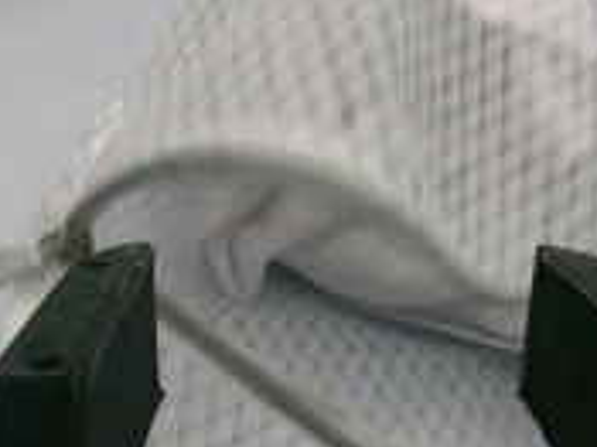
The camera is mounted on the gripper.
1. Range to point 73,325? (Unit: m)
0.079 meters or so.
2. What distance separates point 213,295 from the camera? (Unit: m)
Roughly 0.197 meters.
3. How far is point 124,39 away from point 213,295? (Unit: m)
Roughly 0.234 meters.
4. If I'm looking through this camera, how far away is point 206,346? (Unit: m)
I'd say 0.172 meters.
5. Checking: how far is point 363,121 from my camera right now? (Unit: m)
0.173 meters.
